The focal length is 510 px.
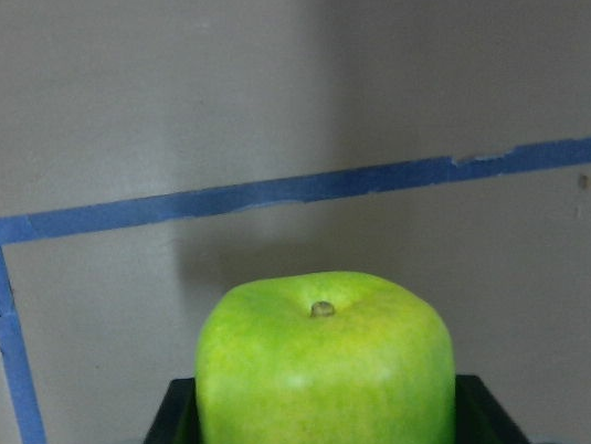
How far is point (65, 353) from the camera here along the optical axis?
0.649ft

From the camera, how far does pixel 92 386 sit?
201 millimetres

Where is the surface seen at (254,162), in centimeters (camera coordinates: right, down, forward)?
(-1.5, -2.2, 18.6)

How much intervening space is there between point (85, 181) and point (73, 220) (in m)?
0.01

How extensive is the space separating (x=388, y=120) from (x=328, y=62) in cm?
3.0

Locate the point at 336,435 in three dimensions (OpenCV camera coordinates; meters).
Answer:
(0.010, 0.052, 0.126)

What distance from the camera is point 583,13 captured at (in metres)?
0.18

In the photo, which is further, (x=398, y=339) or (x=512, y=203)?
(x=512, y=203)

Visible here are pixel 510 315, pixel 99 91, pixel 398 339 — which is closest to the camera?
pixel 398 339

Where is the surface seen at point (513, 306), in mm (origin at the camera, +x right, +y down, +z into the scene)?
(84, 33, 201)

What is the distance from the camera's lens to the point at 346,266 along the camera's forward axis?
0.642ft

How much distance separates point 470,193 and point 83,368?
6.40 inches

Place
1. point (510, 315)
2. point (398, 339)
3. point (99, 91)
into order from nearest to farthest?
point (398, 339) < point (99, 91) < point (510, 315)

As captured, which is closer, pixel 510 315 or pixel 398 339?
pixel 398 339

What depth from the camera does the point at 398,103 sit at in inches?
7.24

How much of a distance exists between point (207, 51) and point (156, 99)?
0.98 inches

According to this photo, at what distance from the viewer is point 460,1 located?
178 millimetres

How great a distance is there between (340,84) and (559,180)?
8.9 centimetres

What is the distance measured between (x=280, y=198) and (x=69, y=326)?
0.10m

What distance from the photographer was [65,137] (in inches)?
7.14

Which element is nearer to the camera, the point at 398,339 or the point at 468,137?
the point at 398,339

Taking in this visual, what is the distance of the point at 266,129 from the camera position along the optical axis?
0.18 meters

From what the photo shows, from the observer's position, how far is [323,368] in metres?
0.13
